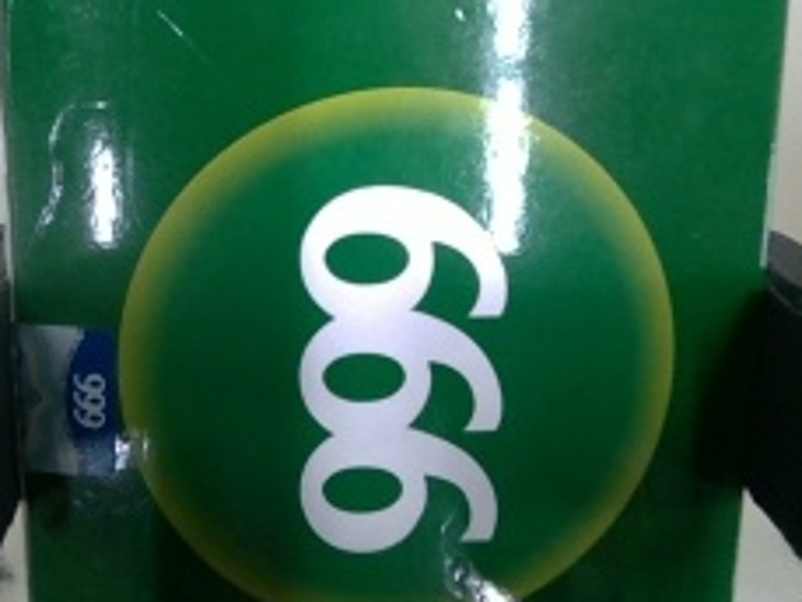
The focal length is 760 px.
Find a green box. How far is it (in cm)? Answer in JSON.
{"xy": [386, 134], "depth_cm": 7.3}
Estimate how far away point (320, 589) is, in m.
0.080
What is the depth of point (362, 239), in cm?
7.5
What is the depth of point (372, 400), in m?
0.077
